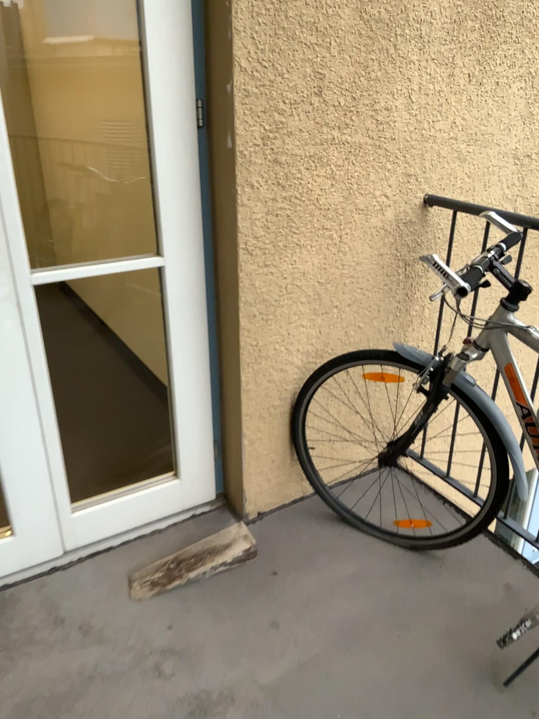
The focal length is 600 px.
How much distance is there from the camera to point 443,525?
2.06m

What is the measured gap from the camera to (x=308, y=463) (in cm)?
206

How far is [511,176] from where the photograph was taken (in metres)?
2.16

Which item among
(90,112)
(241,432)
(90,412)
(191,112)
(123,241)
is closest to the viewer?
(191,112)

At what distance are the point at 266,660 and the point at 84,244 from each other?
8.13 ft

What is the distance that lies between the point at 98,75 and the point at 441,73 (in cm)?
178

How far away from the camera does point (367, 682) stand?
59.3 inches

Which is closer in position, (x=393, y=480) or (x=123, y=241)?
(x=393, y=480)

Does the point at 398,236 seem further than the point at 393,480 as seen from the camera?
No

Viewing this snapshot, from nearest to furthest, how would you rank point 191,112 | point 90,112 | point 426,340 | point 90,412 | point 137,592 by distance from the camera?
point 191,112
point 137,592
point 426,340
point 90,412
point 90,112

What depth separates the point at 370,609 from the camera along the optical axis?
1711 millimetres

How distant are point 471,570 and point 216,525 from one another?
83cm

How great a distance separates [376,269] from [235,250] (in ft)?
1.75

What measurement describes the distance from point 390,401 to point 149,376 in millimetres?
1340

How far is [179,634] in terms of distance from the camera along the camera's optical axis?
1644 mm

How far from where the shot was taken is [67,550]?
1.91m

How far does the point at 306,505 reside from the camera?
2127 millimetres

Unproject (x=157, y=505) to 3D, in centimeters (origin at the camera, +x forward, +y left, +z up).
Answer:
(205, 38, -52)

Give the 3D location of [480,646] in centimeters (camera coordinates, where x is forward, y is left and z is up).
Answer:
(160, -56, -78)

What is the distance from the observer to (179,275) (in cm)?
183

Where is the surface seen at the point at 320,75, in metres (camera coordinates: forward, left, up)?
(1.63, -0.14, 0.75)

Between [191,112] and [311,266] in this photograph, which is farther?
[311,266]

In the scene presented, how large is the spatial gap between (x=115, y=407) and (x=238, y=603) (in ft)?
4.34
